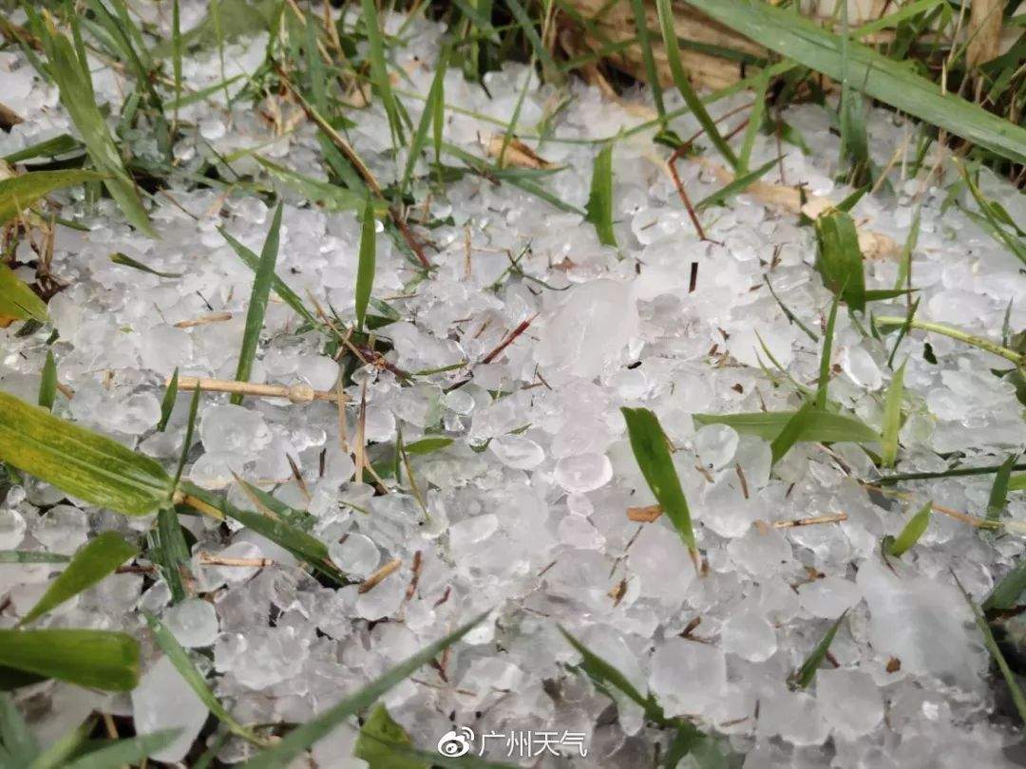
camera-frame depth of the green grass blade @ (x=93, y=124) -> The depth is 355 mm.
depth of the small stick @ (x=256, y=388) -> The depth is 323 mm.
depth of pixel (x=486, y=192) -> The depth is 410 mm.
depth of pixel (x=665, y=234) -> The depth is 391 mm.
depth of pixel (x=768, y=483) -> The depth is 320 mm.
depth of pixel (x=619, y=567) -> The depth is 306 mm.
